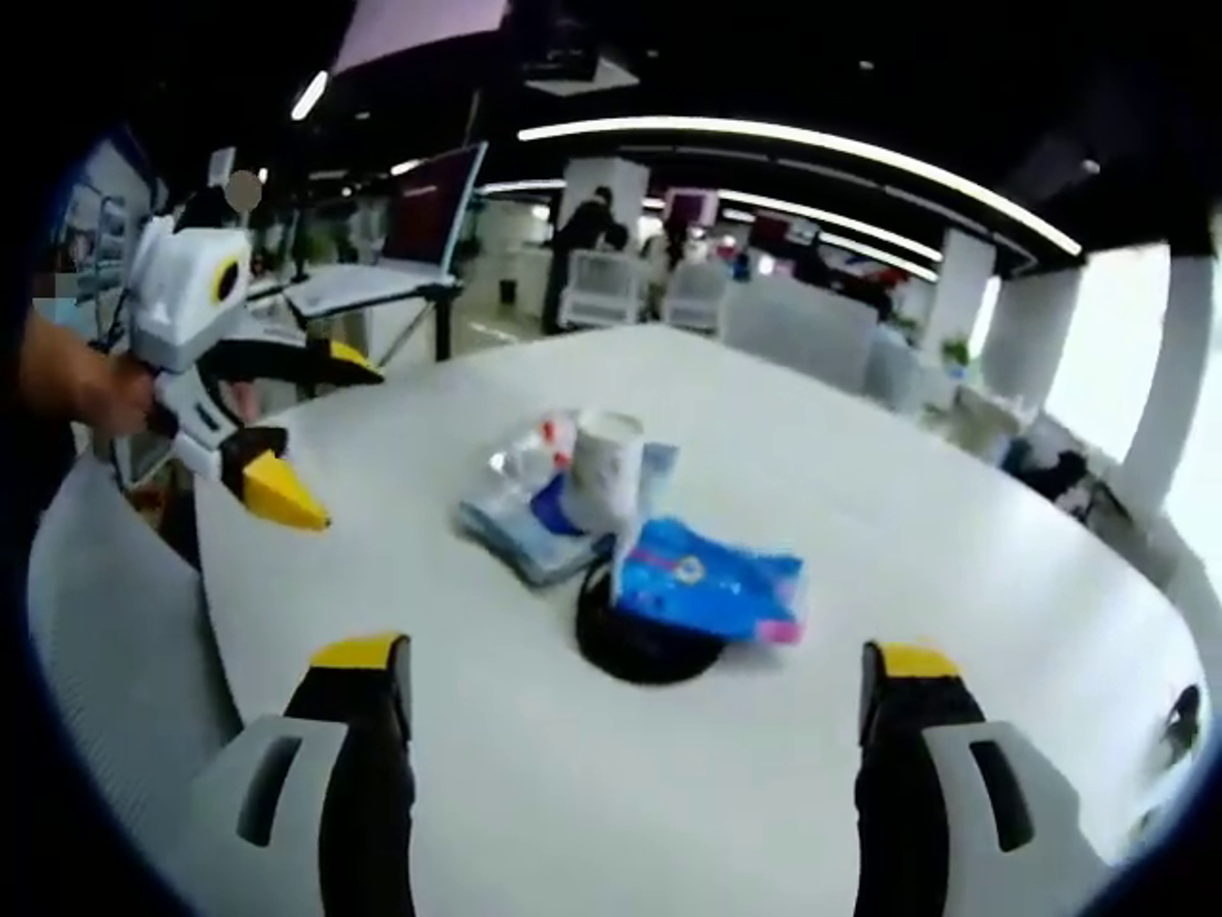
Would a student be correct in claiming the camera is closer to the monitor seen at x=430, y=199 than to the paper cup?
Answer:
no
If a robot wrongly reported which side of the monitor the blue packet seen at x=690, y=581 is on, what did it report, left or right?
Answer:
left
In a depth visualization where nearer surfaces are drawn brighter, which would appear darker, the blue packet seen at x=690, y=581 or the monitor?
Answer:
the monitor
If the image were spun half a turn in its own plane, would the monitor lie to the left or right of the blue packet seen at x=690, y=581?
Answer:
right
